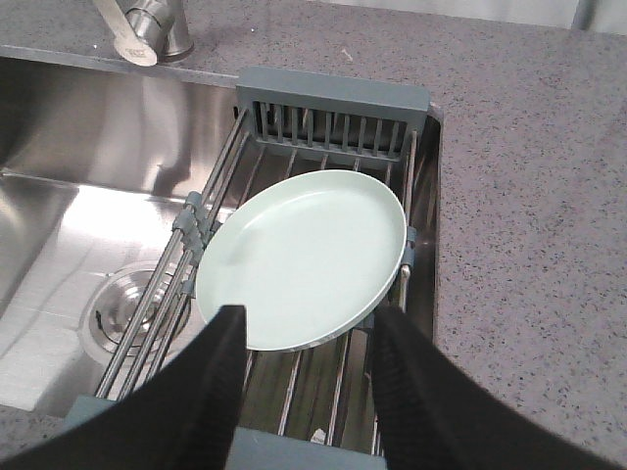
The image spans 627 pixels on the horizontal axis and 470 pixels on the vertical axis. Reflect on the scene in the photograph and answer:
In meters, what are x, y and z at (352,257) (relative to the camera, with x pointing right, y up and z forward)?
(0.029, -0.031, 0.360)

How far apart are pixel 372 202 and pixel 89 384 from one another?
1.083 ft

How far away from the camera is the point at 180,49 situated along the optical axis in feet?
1.578

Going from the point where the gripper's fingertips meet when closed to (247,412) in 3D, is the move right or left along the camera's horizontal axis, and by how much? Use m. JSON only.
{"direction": "left", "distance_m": 0.046}

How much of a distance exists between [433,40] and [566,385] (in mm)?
367

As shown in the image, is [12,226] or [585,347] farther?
[12,226]

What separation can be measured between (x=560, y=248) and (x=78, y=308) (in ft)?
1.548

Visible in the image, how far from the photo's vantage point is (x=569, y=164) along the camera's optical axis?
38.4 cm

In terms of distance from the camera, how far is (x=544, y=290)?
309 millimetres

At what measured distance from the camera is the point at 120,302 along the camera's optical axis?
1.736 feet

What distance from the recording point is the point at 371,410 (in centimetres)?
32.7

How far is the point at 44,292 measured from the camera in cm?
53.8

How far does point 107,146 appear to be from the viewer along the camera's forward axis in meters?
0.571

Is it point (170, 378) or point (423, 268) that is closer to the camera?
point (170, 378)

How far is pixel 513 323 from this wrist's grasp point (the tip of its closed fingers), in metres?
0.213

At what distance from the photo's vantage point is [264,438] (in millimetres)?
256

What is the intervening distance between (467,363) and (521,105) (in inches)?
10.34

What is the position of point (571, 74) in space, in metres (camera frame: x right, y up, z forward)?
(0.246, 0.134, 0.464)

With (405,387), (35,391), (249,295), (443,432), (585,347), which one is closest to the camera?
(443,432)

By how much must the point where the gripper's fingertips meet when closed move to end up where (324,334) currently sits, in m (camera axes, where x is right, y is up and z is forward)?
(0.007, -0.044, 0.179)

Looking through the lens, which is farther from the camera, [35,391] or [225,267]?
[35,391]

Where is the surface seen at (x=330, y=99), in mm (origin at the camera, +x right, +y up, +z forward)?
(16, 108, 447)

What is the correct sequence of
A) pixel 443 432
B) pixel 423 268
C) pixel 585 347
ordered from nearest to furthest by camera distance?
pixel 443 432
pixel 585 347
pixel 423 268

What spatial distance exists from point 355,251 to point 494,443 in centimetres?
29.8

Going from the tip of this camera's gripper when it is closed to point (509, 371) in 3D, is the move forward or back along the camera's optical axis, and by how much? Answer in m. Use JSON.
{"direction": "forward", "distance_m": 0.152}

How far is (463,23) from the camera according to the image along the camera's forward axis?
52.9 centimetres

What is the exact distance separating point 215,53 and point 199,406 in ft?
1.553
